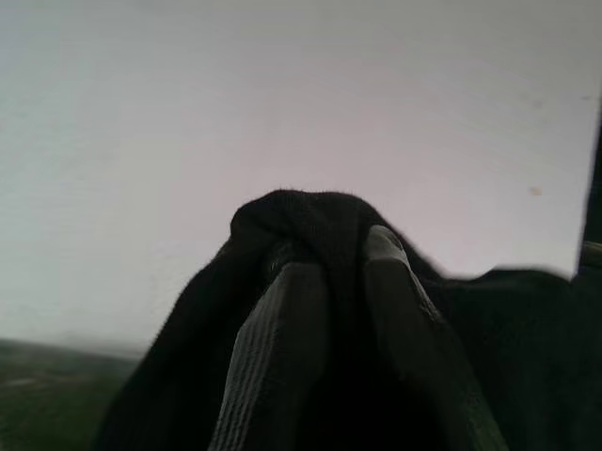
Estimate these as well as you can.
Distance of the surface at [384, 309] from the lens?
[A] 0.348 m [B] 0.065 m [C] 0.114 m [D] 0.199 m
[B] 0.065 m
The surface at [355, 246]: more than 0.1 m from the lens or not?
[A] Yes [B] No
[B] No
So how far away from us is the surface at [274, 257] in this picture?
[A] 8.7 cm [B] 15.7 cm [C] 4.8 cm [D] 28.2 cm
[A] 8.7 cm
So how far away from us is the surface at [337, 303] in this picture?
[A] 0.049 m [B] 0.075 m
[B] 0.075 m
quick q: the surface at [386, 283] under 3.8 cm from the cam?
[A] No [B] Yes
[A] No
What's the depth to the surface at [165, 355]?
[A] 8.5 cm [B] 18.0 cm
[A] 8.5 cm
